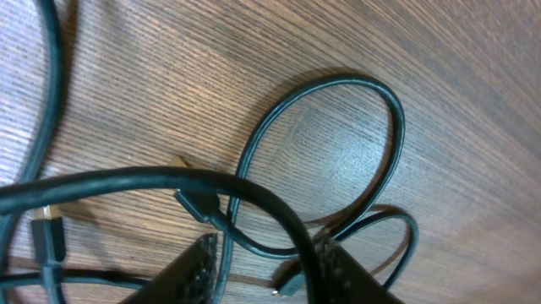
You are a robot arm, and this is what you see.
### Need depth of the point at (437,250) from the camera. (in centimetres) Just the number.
22.8

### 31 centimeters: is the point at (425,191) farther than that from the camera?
no

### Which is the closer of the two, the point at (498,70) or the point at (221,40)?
point at (221,40)

